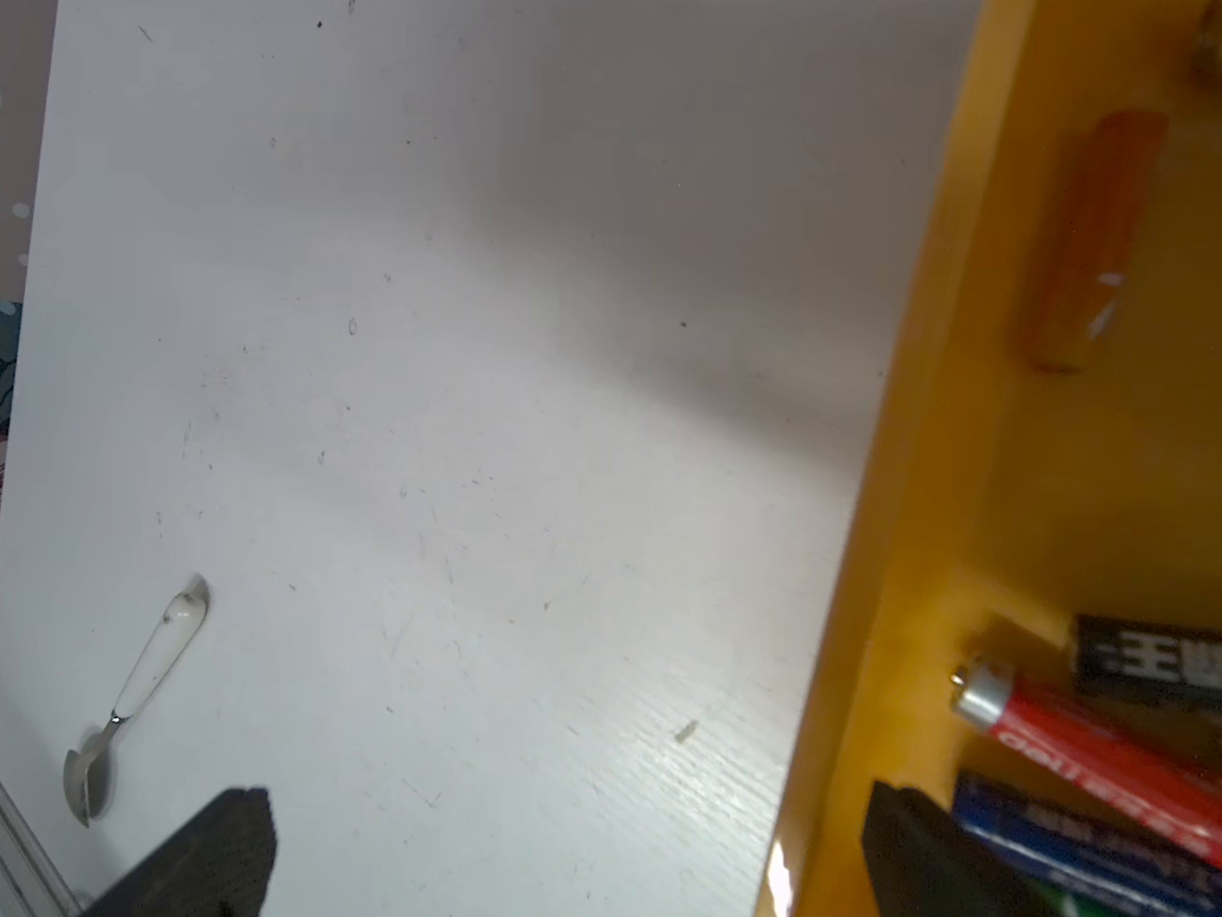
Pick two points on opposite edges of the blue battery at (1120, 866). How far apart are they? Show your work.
Real size ≈ 1.3 cm
Edge pixels: (1105, 905), (1134, 835)
Size in pixels = √((1134 - 1105)² + (905 - 835)²) = 76 px
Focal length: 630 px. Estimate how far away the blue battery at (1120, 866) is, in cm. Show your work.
Depth = focal length × real size / size in pixels = 630 × 1.3 / 76 = 10.8 cm
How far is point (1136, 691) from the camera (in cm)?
11.2
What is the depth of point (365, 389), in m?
0.221
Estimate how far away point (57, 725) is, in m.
0.350
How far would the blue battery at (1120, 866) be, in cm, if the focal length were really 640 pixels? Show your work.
Depth = focal length × real size / size in pixels = 640 × 1.3 / 76 = 10.9 cm
